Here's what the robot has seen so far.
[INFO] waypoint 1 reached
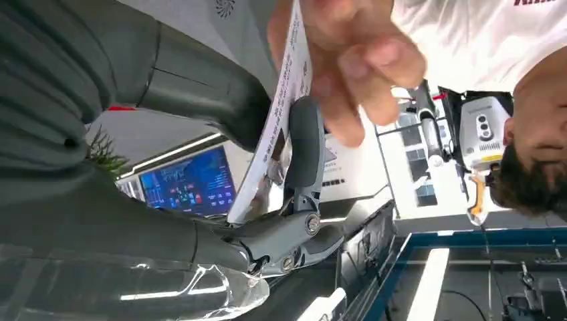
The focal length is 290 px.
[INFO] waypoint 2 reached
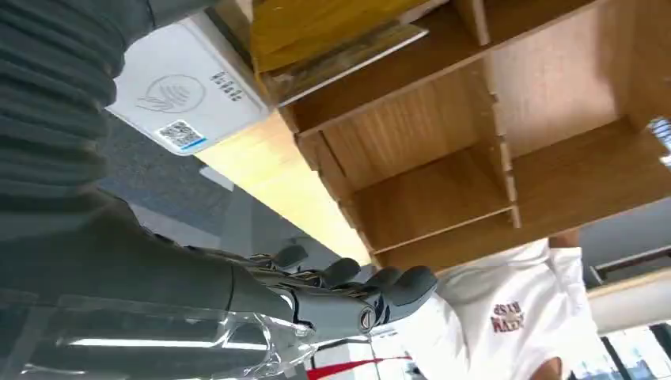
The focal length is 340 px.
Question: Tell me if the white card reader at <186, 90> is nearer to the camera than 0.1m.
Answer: Nope.

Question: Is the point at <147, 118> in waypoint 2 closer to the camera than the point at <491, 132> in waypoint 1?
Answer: Yep.

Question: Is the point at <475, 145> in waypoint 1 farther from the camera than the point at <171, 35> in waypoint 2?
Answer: Yep.

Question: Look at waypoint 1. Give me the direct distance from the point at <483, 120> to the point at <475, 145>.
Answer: 0.14m.

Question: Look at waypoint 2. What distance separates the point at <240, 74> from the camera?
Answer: 0.21m.

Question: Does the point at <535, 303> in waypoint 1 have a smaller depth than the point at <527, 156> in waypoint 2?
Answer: Nope.

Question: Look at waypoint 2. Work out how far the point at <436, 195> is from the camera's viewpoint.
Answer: 0.24m.

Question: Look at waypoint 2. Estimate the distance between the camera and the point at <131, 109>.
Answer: 0.21m.

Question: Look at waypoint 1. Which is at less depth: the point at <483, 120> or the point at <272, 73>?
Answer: The point at <272, 73>.

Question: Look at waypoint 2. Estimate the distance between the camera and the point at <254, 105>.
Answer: 0.23m.

